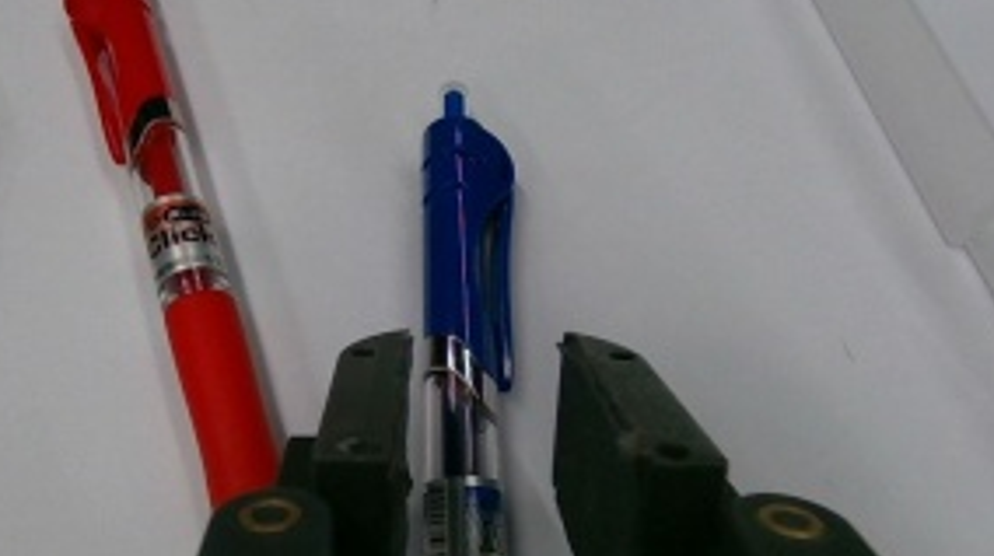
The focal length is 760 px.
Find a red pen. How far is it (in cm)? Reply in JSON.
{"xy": [106, 8], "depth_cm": 14.8}
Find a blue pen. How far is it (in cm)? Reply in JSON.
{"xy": [467, 162], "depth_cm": 13.2}
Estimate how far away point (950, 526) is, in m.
0.11
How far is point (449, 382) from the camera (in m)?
0.11
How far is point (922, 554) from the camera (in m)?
0.11
